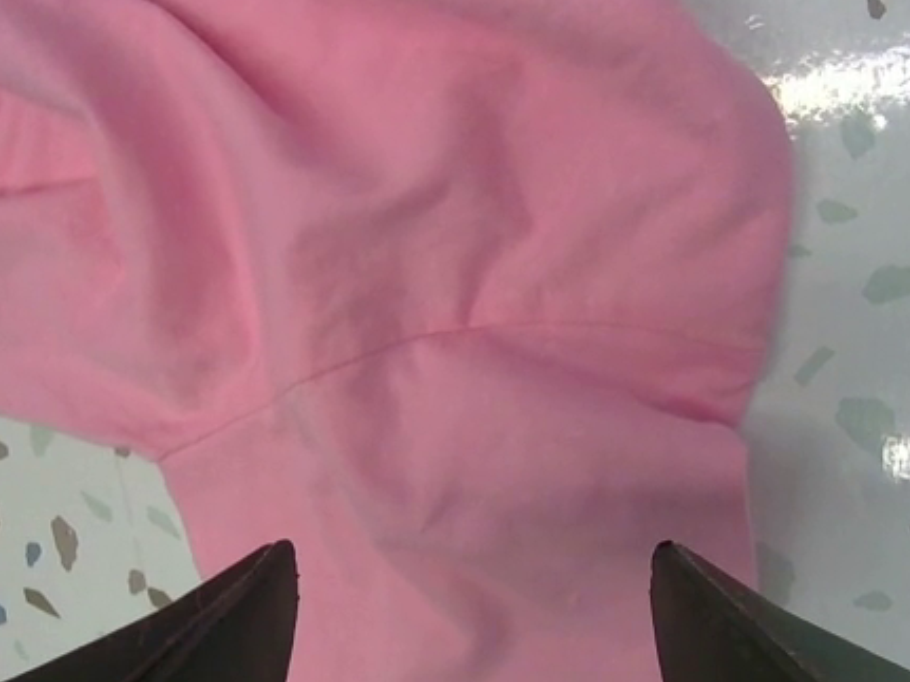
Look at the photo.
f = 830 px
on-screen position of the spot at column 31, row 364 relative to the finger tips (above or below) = Above
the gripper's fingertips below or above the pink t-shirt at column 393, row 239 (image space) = Below
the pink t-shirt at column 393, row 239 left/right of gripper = Left
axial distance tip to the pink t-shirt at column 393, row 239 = 10.1 centimetres
